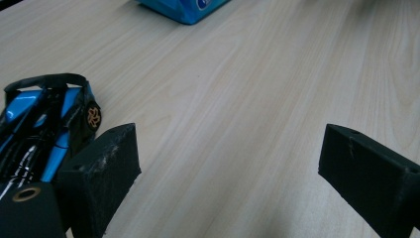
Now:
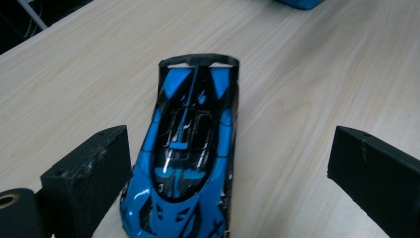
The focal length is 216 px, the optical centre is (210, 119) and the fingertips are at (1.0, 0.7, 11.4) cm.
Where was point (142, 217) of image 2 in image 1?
out of view
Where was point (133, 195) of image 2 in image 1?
out of view
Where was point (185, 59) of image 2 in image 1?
[37, 81]
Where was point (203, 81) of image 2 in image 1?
[51, 103]
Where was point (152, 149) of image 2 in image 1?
out of view
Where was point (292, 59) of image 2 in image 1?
[165, 74]
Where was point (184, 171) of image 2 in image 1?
out of view
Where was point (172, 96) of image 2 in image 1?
[12, 122]
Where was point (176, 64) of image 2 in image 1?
[27, 87]
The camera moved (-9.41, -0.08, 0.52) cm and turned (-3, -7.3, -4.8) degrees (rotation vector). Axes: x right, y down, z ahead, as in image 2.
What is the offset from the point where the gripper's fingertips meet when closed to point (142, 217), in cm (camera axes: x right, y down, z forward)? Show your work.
In image 1: out of view, so can't triangulate
Estimated depth ≈ 12.8 cm
Right of the camera = (x - centre x) * depth / focal length = (142 - 210) * 12.8 / 216 = -4.0 cm
Down from the camera = (y - centre y) * depth / focal length = (217 - 119) * 12.8 / 216 = 5.8 cm
Offset = (right, down, depth) - fingertips = (-4.0, 5.8, 12.8) - (1.0, 0.7, 11.4) = (-5.0, 5.1, 1.4) cm
Between the fingers? no
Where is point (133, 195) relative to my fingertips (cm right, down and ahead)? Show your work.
In image 1: out of view, so can't triangulate
Estimated depth ≈ 13.4 cm
Right of the camera = (x - centre x) * depth / focal length = (133 - 210) * 13.4 / 216 = -4.8 cm
Down from the camera = (y - centre y) * depth / focal length = (195 - 119) * 13.4 / 216 = 4.7 cm
Offset = (right, down, depth) - fingertips = (-4.8, 4.7, 13.4) - (1.0, 0.7, 11.4) = (-5.8, 4.0, 2.0) cm
Between the fingers? no
